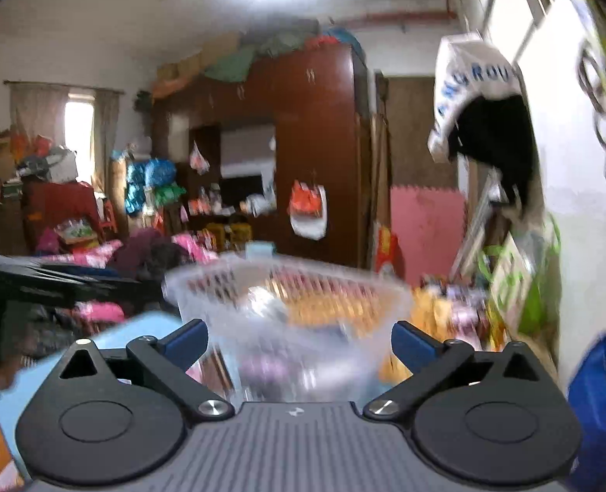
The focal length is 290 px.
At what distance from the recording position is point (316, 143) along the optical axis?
2.43 meters

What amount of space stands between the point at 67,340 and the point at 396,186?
2742 mm

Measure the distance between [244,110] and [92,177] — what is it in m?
2.14

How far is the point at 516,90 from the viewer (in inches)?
34.60

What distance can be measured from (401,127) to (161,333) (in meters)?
2.77

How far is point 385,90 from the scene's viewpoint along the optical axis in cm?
255.3

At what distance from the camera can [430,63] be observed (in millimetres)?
2302

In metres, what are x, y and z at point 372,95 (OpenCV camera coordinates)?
(0.704, -1.526, 2.597)

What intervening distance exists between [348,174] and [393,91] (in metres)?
1.10

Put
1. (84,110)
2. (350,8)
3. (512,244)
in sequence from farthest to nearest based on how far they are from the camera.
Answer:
(84,110), (350,8), (512,244)

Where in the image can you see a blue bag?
(591,402)

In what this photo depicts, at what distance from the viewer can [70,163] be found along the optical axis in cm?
225.9

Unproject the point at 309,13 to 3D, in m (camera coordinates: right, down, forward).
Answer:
(0.073, -2.589, 2.464)

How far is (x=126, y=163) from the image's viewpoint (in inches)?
118.86

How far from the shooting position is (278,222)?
2.70 metres

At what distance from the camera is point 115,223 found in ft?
10.37

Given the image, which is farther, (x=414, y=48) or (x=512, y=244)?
(x=414, y=48)

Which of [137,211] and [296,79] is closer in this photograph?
[296,79]
